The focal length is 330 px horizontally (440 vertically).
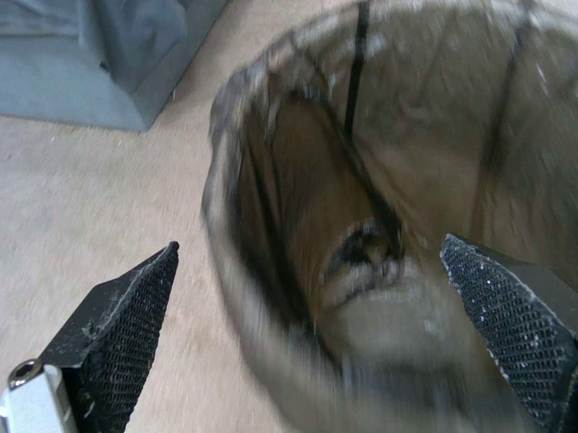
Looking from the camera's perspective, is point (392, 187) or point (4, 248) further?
point (4, 248)

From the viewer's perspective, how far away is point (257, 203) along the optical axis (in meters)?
0.252

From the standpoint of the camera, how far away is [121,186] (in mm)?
626

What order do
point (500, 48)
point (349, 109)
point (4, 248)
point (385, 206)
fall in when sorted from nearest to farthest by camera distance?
point (500, 48) → point (349, 109) → point (385, 206) → point (4, 248)

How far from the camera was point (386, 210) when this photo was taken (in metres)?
0.402

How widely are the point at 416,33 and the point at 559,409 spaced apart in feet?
0.844

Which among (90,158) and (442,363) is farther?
(90,158)

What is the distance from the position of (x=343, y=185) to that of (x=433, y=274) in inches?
6.21

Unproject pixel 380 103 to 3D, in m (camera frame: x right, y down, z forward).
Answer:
(0.090, -0.084, 0.323)

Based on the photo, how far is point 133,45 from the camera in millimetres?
553

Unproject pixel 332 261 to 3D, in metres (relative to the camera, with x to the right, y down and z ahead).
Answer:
(0.059, 0.046, 0.442)

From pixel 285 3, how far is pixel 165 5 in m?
0.408

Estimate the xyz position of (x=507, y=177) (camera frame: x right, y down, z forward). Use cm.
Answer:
(19.8, -2.7, 29.5)

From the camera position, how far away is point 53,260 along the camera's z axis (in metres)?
0.561

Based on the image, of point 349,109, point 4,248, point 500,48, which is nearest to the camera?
point 500,48

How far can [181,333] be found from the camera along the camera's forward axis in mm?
461

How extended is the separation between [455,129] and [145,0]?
0.501m

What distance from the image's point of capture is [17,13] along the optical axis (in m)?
0.536

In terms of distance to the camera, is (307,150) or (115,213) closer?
(307,150)

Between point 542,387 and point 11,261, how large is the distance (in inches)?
29.68

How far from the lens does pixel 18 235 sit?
1.982ft

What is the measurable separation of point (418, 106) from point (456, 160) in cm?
6.0

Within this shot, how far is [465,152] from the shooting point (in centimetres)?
32.0
